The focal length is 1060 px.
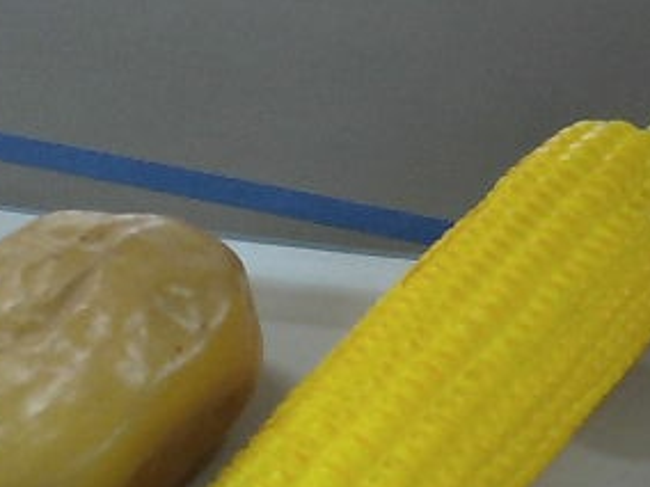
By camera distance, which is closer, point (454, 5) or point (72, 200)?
point (72, 200)

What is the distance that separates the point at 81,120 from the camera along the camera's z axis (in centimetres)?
30.2

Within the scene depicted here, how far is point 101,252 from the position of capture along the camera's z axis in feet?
0.65

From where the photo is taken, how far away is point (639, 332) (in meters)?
0.21

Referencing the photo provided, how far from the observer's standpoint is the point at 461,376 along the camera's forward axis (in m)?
0.20

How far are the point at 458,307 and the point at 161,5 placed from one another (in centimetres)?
17.4

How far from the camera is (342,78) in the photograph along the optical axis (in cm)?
32.2

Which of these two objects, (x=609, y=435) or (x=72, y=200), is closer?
(x=609, y=435)

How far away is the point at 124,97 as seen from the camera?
30.9 centimetres

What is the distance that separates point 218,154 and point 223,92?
0.081ft

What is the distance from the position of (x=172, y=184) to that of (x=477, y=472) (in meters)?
0.13

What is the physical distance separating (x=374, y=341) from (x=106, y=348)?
51mm

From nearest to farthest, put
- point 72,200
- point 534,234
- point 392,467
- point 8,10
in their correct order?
point 392,467
point 534,234
point 72,200
point 8,10

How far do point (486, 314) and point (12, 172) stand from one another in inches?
5.72

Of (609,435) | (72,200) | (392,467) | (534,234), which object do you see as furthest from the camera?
(72,200)

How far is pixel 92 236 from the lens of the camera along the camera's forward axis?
20.2 centimetres

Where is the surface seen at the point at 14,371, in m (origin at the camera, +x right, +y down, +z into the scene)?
(-0.054, 0.022, 0.183)

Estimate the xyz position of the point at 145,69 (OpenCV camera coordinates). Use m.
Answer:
(-0.052, -0.050, 0.317)

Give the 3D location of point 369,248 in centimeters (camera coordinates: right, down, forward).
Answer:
(1.2, 0.1, 28.0)

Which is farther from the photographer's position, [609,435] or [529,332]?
[609,435]

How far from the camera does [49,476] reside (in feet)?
0.58

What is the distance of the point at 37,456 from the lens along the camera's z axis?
6.98 inches
